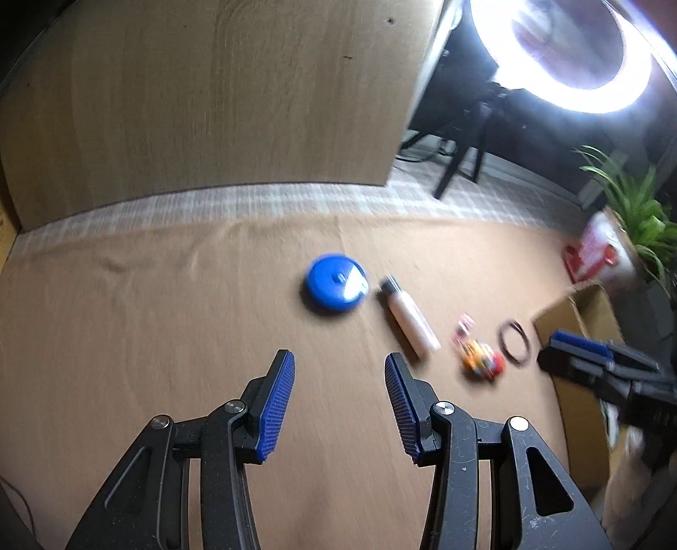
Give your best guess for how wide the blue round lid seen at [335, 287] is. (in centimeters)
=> 5.0 centimeters
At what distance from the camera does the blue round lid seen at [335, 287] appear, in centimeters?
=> 20.4 centimeters
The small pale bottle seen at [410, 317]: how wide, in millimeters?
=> 21 millimeters
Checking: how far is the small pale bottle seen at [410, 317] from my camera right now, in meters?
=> 0.200 meters
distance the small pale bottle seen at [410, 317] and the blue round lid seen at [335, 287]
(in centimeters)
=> 6.4 centimeters
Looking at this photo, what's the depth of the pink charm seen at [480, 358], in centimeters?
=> 19.6 centimeters
